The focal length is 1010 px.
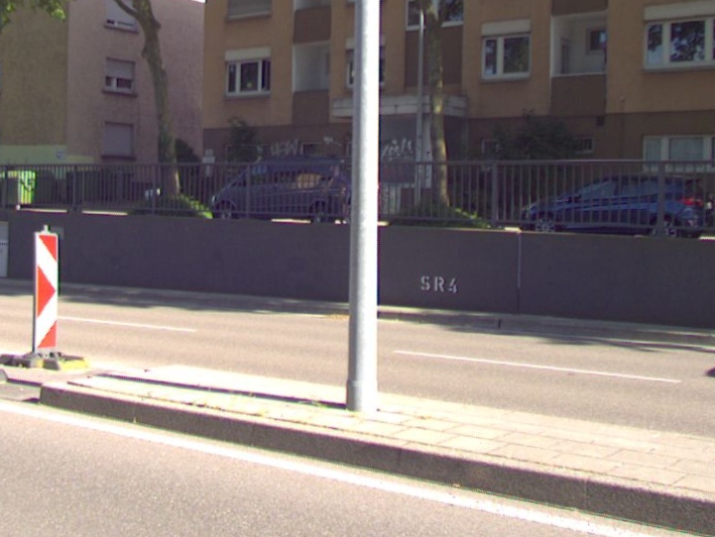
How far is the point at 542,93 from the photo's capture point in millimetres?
28938

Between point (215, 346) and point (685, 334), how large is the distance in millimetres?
5854

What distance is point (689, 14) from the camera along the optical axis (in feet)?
87.5

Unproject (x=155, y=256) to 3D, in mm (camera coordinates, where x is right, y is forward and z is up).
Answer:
(-3848, 18883, 203)

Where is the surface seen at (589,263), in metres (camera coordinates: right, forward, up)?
(3.10, 14.29, 0.09)

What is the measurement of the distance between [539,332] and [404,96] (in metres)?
16.3

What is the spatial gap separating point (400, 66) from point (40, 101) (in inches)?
705

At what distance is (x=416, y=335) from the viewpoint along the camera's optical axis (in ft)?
43.3

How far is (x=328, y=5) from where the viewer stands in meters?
34.8

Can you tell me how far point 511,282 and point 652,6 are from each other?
15.0 metres

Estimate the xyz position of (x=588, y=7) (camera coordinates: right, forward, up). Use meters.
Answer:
(6.23, 28.06, 6.94)

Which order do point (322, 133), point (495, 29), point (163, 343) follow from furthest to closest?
point (322, 133) → point (495, 29) → point (163, 343)

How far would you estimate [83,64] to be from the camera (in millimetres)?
41125

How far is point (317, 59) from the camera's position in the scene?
35029 millimetres

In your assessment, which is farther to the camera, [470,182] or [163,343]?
[470,182]

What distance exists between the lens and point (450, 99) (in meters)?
29.5

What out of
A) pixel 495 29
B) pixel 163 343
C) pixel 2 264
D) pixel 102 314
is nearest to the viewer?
pixel 163 343

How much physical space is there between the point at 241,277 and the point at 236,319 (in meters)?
2.79

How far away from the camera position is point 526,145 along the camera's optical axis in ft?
90.3

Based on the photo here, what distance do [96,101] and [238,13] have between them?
32.2 ft

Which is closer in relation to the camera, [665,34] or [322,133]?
[665,34]

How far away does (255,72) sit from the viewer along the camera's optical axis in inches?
1383
